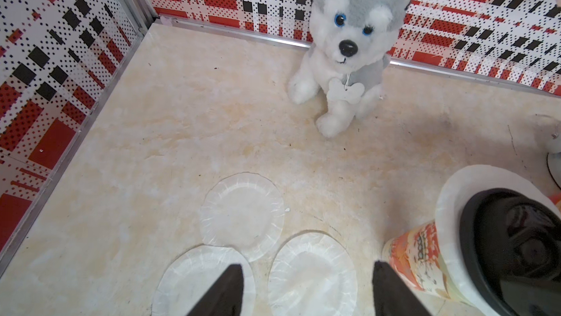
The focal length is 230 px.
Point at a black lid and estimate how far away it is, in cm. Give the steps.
Position in the image: (513, 236)
Opposite edges: (472, 279), (560, 219)
Apparent size = √((560 − 472)² + (279 − 219)²) = 107 px
Actual size ≈ 7.8 cm
Distance from the camera = focal length × actual size ÷ apparent size = 230 × 7.8 ÷ 107 = 16.8 cm
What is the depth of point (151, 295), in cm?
27.6
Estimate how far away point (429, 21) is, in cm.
47.5
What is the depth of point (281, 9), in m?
0.478
